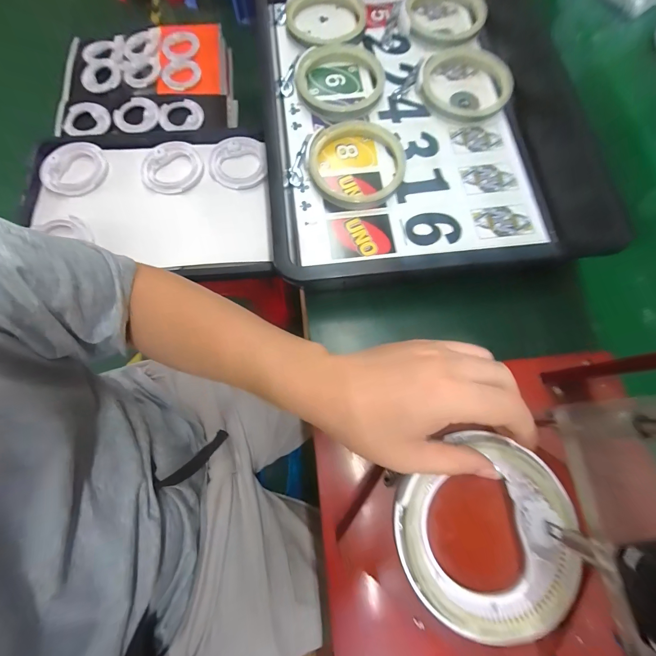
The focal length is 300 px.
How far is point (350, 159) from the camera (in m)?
0.39
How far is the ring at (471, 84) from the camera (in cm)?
42.6
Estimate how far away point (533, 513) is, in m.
0.22
